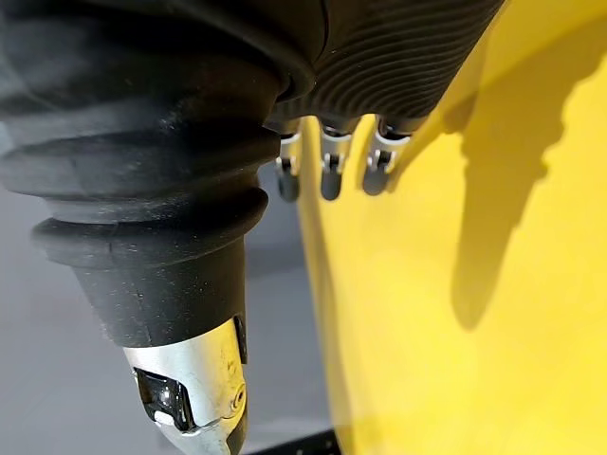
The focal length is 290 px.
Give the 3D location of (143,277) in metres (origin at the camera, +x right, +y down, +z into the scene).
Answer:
(-0.038, 0.009, 0.071)

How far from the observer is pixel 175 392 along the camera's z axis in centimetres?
9.0

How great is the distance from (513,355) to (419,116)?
122mm

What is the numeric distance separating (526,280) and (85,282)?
16.3cm

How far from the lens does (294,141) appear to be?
0.451ft

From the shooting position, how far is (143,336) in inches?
3.16

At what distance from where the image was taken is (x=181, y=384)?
9.0cm

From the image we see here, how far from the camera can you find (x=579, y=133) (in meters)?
0.097

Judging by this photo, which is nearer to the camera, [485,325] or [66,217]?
[66,217]

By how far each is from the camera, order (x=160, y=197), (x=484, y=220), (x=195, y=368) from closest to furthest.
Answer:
(x=160, y=197) < (x=195, y=368) < (x=484, y=220)

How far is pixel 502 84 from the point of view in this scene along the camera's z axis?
119 mm

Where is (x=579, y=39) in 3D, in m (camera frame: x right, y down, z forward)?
(0.092, -0.065, 0.089)

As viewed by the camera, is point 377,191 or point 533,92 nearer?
point 533,92

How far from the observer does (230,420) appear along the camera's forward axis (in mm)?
101

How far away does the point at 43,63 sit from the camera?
4.3 centimetres

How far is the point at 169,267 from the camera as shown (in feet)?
0.226

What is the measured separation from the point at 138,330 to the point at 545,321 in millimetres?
154

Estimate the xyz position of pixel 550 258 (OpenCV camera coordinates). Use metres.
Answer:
(0.101, 0.008, 0.113)

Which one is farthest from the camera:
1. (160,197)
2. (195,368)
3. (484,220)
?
(484,220)

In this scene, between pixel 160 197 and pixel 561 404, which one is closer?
pixel 160 197

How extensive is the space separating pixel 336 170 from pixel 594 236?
0.364ft

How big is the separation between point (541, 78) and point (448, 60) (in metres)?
0.061

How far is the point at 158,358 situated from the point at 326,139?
4.40 inches
